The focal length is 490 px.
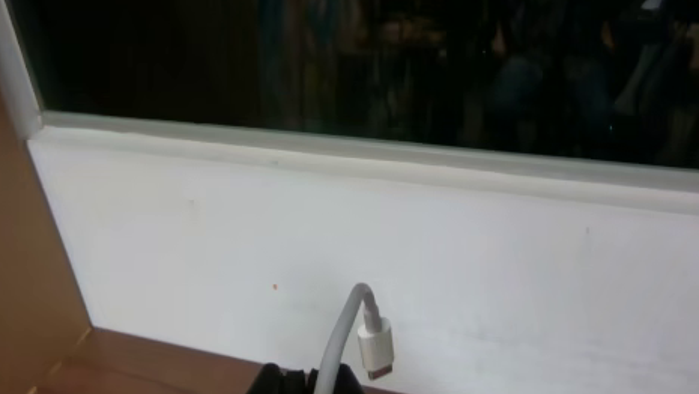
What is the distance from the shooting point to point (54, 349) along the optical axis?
0.724m

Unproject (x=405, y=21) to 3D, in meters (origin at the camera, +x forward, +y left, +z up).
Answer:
(0.534, -0.058, 0.186)

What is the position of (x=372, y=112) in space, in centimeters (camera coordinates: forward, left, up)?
(58.7, -2.5, 10.0)

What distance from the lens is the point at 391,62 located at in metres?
0.557

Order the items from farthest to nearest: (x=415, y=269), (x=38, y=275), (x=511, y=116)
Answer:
(x=38, y=275), (x=415, y=269), (x=511, y=116)

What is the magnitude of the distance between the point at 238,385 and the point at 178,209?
0.954ft

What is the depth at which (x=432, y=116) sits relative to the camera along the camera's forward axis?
57.8cm

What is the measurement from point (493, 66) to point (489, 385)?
0.422m

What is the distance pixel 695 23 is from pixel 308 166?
0.402 m

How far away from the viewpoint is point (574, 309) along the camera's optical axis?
23.14 inches

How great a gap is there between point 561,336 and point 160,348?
1.972 ft

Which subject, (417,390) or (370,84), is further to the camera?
(417,390)

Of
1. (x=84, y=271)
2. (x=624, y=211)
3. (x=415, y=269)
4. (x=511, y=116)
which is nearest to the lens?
(x=624, y=211)

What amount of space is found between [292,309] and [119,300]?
0.989 ft

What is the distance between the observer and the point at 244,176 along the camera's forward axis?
59.2 centimetres

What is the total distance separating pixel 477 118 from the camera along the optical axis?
571mm

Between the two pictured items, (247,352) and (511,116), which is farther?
(247,352)

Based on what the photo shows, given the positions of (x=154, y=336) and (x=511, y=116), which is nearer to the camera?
(x=511, y=116)

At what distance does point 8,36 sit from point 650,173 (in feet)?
2.486

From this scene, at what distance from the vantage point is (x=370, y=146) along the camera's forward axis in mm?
589

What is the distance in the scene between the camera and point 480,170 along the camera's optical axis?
0.546 m

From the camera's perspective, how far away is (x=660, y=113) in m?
0.538

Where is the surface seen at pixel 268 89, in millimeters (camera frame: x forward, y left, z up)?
(594, 100, 130)
